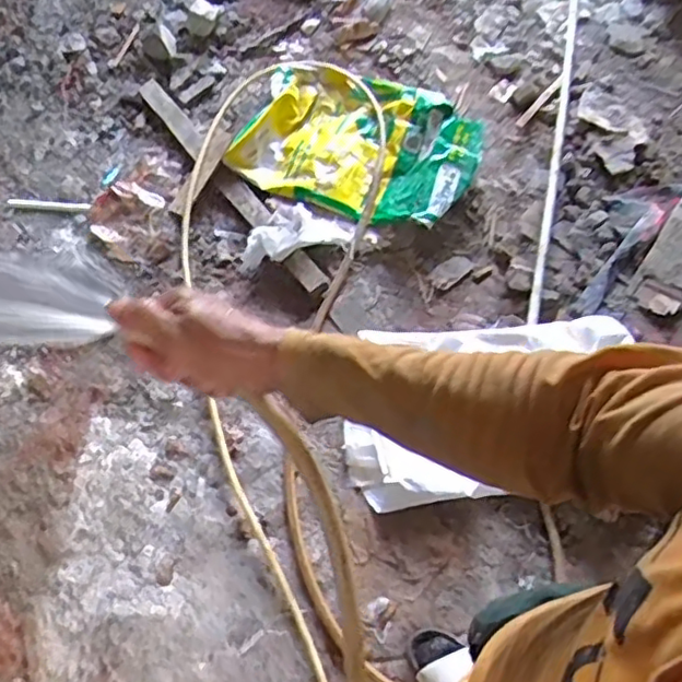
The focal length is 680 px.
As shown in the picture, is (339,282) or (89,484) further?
(339,282)

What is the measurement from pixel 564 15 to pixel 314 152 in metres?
0.825

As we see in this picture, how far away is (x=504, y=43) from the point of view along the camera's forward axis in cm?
188.8

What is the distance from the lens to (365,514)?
1.363m

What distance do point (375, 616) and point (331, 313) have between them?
0.645m

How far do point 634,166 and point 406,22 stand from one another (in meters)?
0.744

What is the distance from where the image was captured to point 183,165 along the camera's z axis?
5.758ft

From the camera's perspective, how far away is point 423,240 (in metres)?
1.637

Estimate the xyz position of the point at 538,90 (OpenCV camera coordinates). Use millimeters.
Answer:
(518, -658, 1797)

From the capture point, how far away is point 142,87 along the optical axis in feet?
6.047

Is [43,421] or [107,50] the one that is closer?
[43,421]

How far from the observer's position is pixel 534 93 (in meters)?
1.793

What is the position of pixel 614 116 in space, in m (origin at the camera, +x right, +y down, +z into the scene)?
(0.701, -0.575, 1.753)

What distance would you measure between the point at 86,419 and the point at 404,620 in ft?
2.554

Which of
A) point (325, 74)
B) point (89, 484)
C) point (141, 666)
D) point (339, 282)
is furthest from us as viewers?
point (325, 74)

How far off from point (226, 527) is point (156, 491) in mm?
169

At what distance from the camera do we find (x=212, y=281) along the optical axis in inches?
62.46

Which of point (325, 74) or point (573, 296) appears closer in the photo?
point (573, 296)

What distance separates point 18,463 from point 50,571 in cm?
24.0

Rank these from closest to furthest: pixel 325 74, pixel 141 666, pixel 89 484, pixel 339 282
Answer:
pixel 141 666
pixel 89 484
pixel 339 282
pixel 325 74

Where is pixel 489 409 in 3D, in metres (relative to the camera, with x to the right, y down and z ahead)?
(0.092, 0.042, 0.424)

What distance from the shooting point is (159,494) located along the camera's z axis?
1.405 metres

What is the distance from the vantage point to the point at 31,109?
1.810 m
